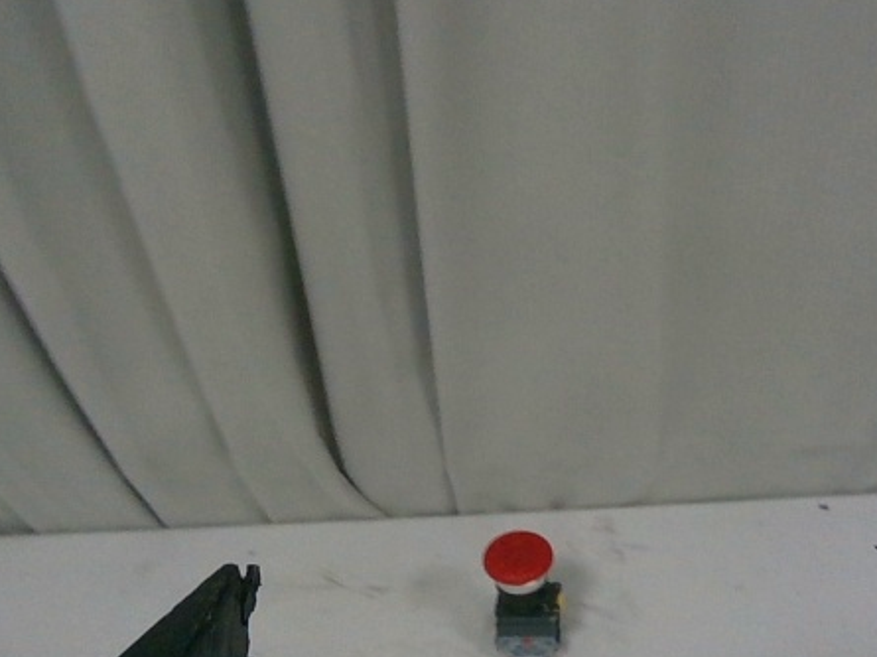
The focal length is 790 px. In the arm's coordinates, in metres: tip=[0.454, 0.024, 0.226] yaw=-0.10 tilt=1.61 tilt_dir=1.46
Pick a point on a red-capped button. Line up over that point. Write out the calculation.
Red-capped button: at (519, 555)
Going straight down, the gripper lands: below the picture
Offset right in the picture ≈ -0.012 m
Offset up in the picture ≈ 0.251 m
Picture right, in the arm's axes = (cos(yaw), sin(yaw)) = (cos(-0.10), sin(-0.10)) = (0.995, -0.100)
Picture up, in the arm's axes = (-sin(yaw), cos(yaw)) = (0.100, 0.995)
Move = offset right × picture right + offset up × picture up = -0.012 × (0.995, -0.100) + 0.251 × (0.100, 0.995) = (0.013, 0.251) m
Goal = tip + move = (0.454, 0.024) + (0.013, 0.251) = (0.467, 0.275) m
Length of the move = √(0.013² + 0.251²) = 0.251 m
Lined up to begin with (within 0.02 m)? 0.251 ≥ 0.02, so no
